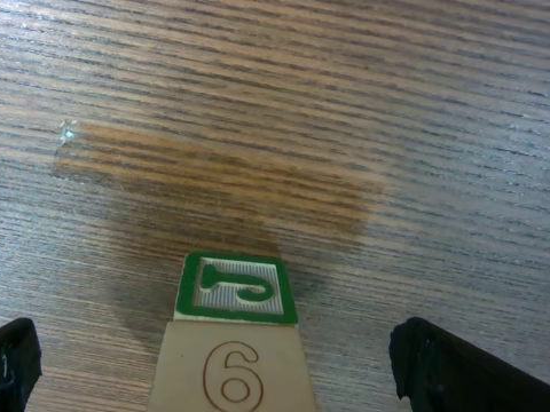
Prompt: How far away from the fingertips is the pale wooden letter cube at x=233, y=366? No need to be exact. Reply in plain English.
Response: About 2 cm from the pale wooden letter cube at x=233, y=366.

